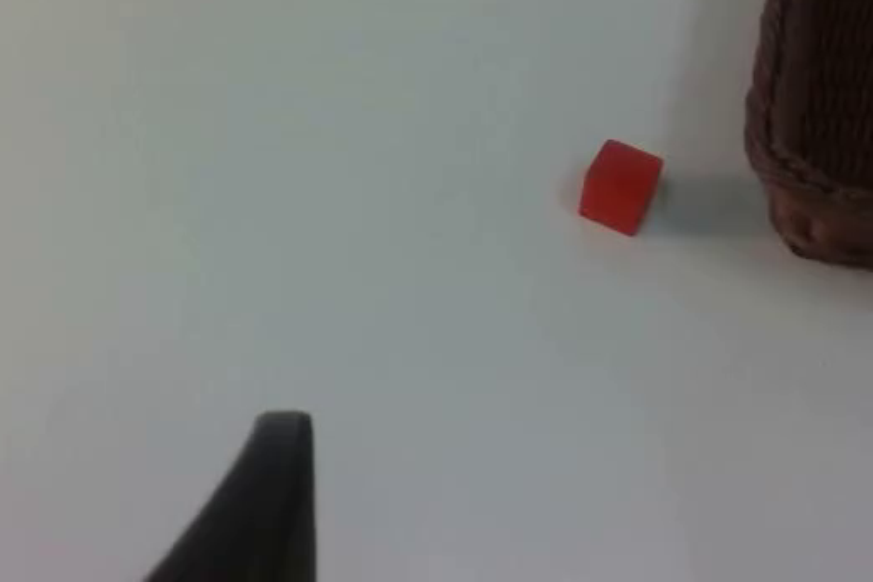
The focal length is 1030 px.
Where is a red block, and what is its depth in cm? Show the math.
Position in the image: (621, 187)
Edges: (603, 224), (636, 148)
Size in pixels = sqrt((636 - 603)^2 + (224 - 148)^2) = 83 px
Physical size ≈ 3.9 cm
Distance from the camera = focal length * physical size / size in pixels = 1030 * 3.9 / 83 = 48.4 cm
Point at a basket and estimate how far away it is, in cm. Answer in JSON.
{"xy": [820, 59], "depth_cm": 55.8}
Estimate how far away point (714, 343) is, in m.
0.456
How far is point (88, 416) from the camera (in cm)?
44.5
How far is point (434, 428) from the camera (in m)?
0.435
